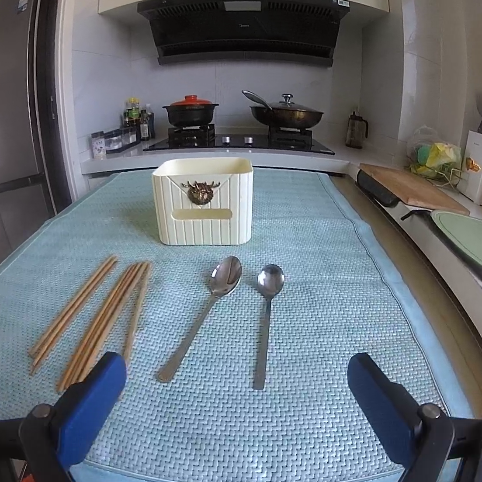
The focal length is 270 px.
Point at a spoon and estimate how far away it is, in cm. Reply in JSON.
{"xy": [226, 274], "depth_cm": 36.3}
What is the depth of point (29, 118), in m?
0.712
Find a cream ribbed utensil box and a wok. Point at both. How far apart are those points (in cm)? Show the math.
Cream ribbed utensil box: at (202, 195), depth ≈ 40.1 cm
Wok: at (279, 114), depth ≈ 92.2 cm
Offset in the image plane ≈ 55.9 cm
Depth offset = 92.2 − 40.1 = 52.1 cm
Straight-line distance = √(offset in the image plane² + depth offset²) = √(55.9² + 52.1²) = 76.4 cm
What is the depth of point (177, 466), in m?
0.177
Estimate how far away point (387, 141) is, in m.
0.914
